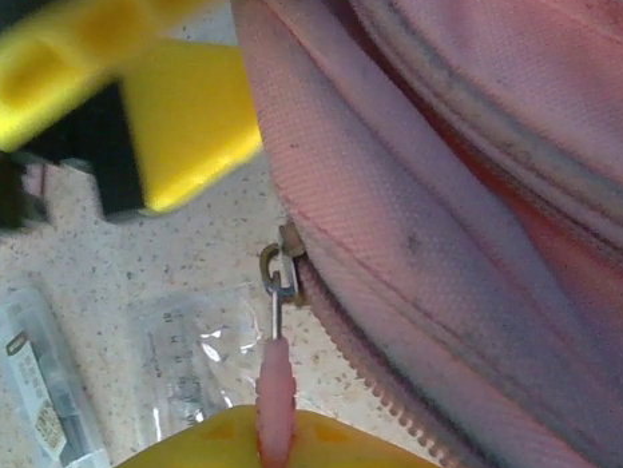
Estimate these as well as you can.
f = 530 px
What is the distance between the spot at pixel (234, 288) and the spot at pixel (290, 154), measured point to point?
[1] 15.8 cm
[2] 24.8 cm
1
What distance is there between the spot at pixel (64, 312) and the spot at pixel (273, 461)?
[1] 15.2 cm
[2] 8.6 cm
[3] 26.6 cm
3
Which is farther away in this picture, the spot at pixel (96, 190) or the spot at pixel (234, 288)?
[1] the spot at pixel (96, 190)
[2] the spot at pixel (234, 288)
2
